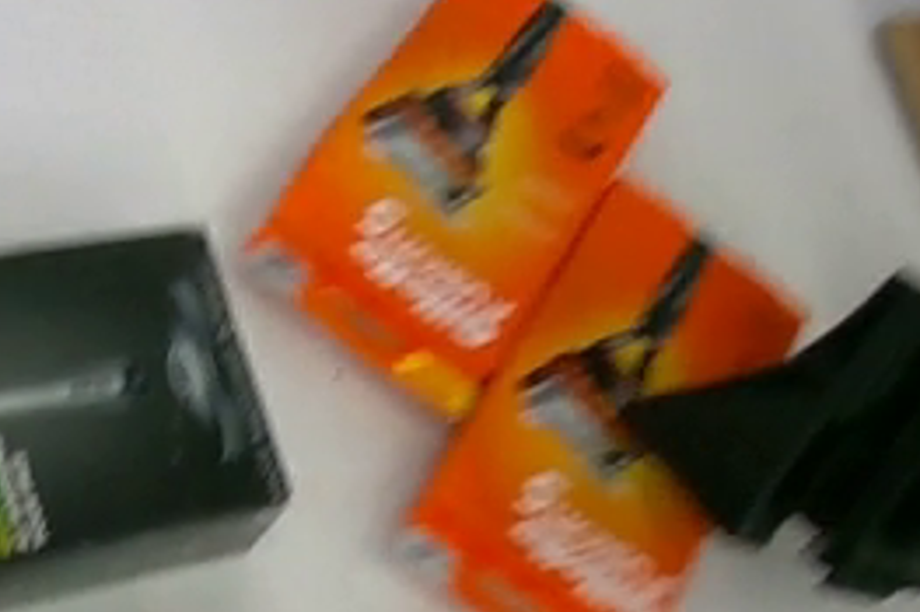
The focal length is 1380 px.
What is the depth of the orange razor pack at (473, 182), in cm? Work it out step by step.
Actual size ≈ 9.6 cm
Opposite edges: (354, 102), (568, 247)
Size in pixels = √((568 - 354)² + (247 - 102)²) = 258 px
Depth = focal length · actual size / size in pixels = 1380 · 9.6 / 258 = 51.3 cm
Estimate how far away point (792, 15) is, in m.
0.661
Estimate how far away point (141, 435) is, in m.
0.407
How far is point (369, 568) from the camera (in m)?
0.483
